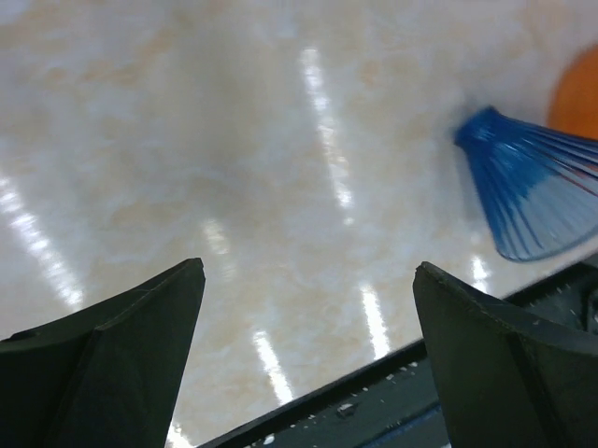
Point (401, 210) is how far from the camera? Answer in a sentence.

Its depth is about 248 millimetres.

From where this photo was taken, how far away is point (111, 158)? Tell me briefly.

Depth: 182 millimetres.

Estimate how far from the lens point (541, 21) is. Tell me briefly.

Close to 233 millimetres.

which is deeper point (312, 208) or point (478, 311)
Answer in a sentence.

Point (312, 208) sits farther back.

What's the distance from my viewpoint to point (371, 161)? Tell me briefly.

About 229 millimetres.

What's the depth of point (259, 114) in this frame? Tell me briefly.

Looks like 198 millimetres.

